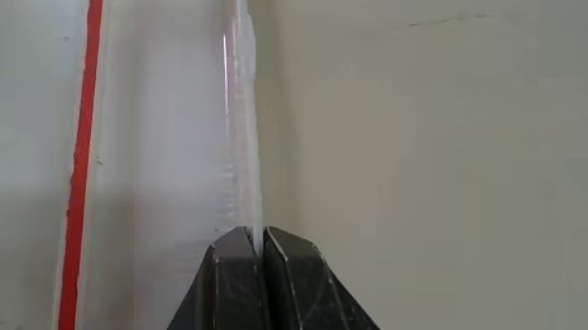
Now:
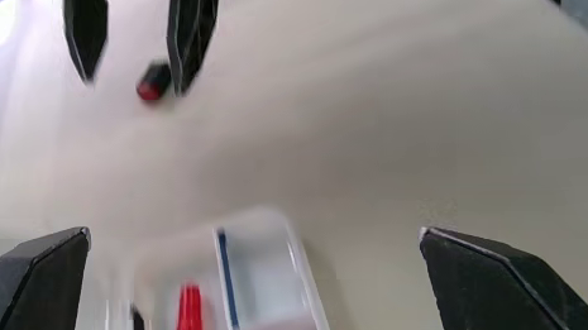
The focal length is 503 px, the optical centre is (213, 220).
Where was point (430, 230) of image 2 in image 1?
on the gripper
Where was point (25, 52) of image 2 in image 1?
out of view
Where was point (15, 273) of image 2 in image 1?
on the gripper
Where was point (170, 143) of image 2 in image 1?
out of view
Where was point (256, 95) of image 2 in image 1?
out of view
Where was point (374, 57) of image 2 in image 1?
out of view
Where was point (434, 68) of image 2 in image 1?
out of view
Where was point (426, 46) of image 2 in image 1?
out of view
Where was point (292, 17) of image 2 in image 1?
out of view
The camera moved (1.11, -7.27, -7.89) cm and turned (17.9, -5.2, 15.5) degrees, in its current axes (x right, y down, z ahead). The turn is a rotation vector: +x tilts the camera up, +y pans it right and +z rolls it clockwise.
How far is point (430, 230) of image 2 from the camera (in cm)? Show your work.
In image 1: it moves with the camera, so can't triangulate
Estimated depth ≈ 10.1 cm
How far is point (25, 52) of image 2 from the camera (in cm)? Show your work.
In image 1: out of view, so can't triangulate
Estimated depth ≈ 52.6 cm
